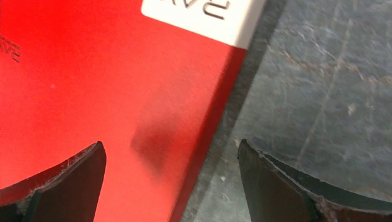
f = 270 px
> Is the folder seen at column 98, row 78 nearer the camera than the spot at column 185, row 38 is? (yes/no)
No
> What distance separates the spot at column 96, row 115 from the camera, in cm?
Approx. 17.8cm
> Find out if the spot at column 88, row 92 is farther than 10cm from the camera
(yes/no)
Yes
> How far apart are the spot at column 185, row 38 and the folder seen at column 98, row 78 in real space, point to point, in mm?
Approx. 68mm
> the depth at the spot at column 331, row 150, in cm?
Approx. 13.6cm
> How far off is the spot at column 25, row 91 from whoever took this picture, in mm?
Approx. 215mm
